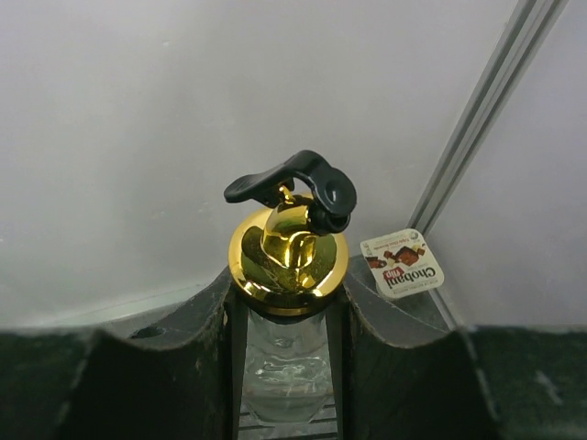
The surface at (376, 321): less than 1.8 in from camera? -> No.
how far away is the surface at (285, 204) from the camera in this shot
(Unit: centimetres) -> 10.0 cm.
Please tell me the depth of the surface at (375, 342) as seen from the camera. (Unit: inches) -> 2.5 in.
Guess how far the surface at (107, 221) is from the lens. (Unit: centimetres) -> 42.8 cm.
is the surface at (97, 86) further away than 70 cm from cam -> No.
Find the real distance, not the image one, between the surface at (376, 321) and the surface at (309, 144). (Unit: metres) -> 0.364 m.
